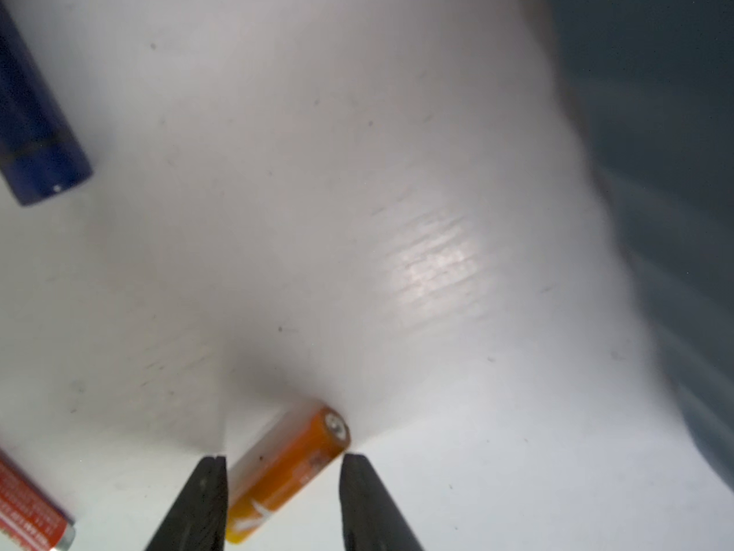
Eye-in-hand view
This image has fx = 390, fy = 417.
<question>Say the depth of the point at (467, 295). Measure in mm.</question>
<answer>90mm or so.</answer>
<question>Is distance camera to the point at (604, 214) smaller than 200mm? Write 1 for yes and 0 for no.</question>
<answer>1</answer>
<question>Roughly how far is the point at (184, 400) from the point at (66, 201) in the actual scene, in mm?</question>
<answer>Around 51mm.</answer>
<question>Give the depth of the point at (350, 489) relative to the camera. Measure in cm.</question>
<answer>8.7cm from the camera.</answer>
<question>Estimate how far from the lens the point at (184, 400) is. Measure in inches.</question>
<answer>Depth: 3.6in.</answer>
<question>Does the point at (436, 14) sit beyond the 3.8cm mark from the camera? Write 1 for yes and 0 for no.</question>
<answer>1</answer>
